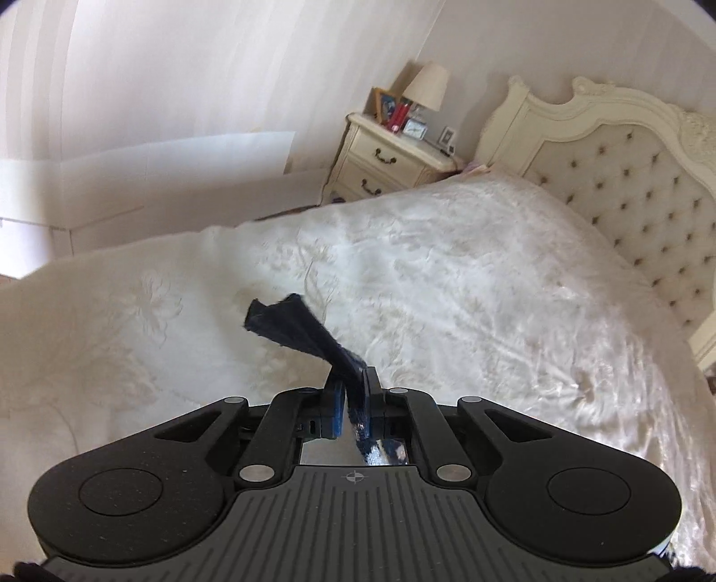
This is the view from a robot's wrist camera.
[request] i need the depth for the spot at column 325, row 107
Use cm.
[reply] 128.7 cm
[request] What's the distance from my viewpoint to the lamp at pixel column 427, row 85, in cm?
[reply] 134.7 cm
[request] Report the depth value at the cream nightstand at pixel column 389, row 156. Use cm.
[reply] 146.2 cm
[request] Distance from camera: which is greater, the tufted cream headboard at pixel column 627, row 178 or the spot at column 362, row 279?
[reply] The tufted cream headboard at pixel column 627, row 178
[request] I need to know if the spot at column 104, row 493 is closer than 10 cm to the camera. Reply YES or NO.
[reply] YES
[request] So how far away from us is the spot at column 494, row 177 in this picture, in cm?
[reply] 115.8 cm
